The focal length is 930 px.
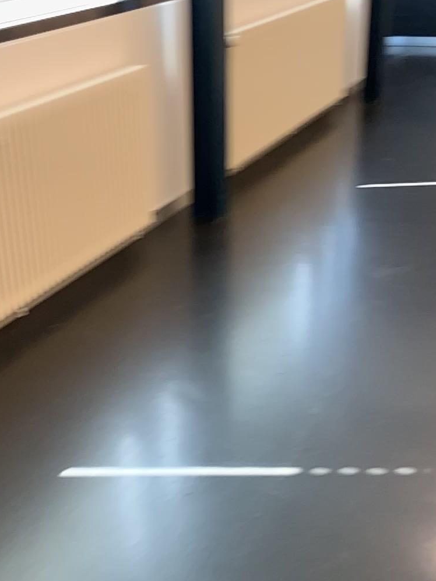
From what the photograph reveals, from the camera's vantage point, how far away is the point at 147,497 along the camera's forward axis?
8.52ft

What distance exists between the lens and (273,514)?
252cm

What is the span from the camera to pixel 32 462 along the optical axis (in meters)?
2.77

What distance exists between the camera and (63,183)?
12.8 ft

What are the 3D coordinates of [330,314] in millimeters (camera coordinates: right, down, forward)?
(448, 97, 3781)

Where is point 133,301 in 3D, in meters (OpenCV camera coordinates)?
(-0.36, 0.04, 3.92)

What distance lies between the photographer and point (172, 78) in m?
4.75

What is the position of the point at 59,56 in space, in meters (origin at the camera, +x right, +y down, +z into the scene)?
(-0.67, -0.98, 3.95)

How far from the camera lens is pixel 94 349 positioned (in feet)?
11.5

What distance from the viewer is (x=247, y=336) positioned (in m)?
3.59

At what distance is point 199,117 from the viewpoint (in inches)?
192

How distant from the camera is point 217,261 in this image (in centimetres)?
437
